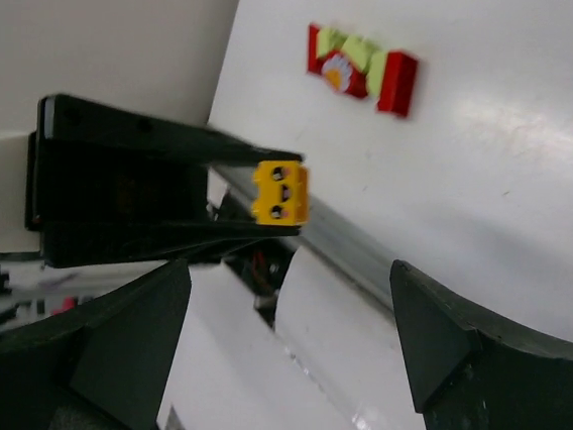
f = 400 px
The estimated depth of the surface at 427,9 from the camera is 16.0 inches.
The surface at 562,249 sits 12.2 inches from the camera.
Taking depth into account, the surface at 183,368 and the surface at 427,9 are 30.1 inches apart.
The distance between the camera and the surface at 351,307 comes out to 18.8 inches.
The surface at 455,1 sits 15.1 inches from the camera.
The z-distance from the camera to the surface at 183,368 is 32.3 inches.
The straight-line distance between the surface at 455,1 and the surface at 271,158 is 12.2 inches.
